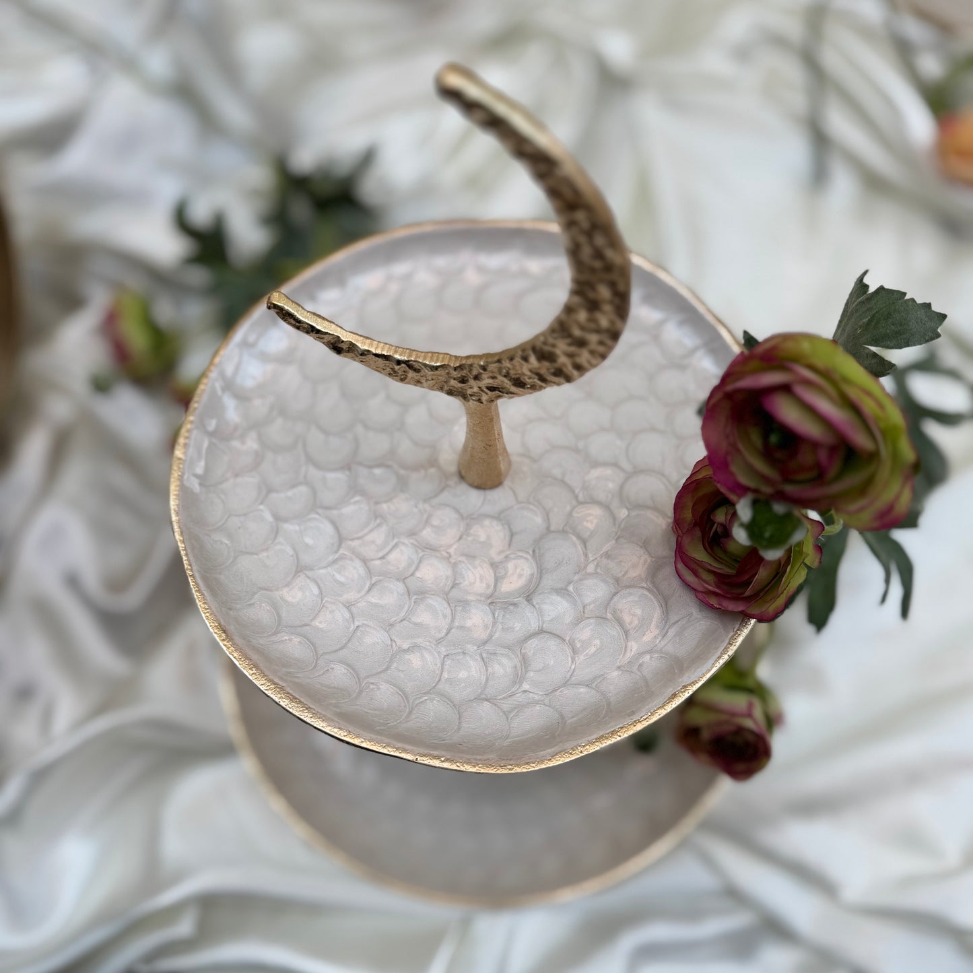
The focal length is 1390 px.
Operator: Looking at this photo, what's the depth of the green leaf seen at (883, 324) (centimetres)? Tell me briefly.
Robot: The green leaf seen at (883, 324) appears at a camera distance of 47.6 centimetres.
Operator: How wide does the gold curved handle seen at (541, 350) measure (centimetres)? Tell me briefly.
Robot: To grasp the gold curved handle seen at (541, 350), the gripper must open about 10.9 centimetres.
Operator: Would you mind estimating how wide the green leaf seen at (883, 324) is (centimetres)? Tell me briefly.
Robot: The real width of the green leaf seen at (883, 324) is roughly 3.8 centimetres.
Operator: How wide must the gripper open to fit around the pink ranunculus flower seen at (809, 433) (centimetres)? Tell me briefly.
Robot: To fit around the pink ranunculus flower seen at (809, 433), the fingers should spread 6.7 centimetres.
